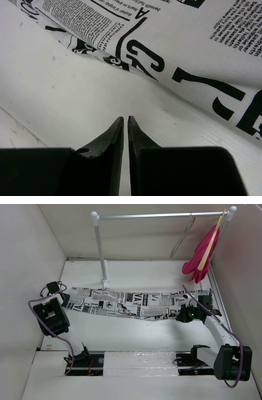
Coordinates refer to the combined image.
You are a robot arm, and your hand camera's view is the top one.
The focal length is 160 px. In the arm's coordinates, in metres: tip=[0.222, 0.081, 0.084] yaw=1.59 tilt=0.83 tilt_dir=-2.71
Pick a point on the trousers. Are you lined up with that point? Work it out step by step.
Trousers: at (184, 44)
Where the gripper would land if it went straight down: (147, 108)
Error right in the image ≈ 0.049 m
Error up in the image ≈ 0.063 m
Image right, in the arm's axes = (cos(yaw), sin(yaw)) = (cos(1.59), sin(1.59)) = (-0.019, 1.000)
Image up, in the arm's axes = (-sin(yaw), cos(yaw)) = (-1.000, -0.019)
Move = error right × image right + error up × image up = 0.049 × (-0.019, 1.000) + 0.063 × (-1.000, -0.019) = (-0.064, 0.048) m
Goal = tip + move = (0.222, 0.081) + (-0.064, 0.048) = (0.158, 0.129) m
Length of the move = √((-0.064)² + 0.048²) = 0.080 m
Lined up (within 0.02 m)? 0.080 ≥ 0.02, so no
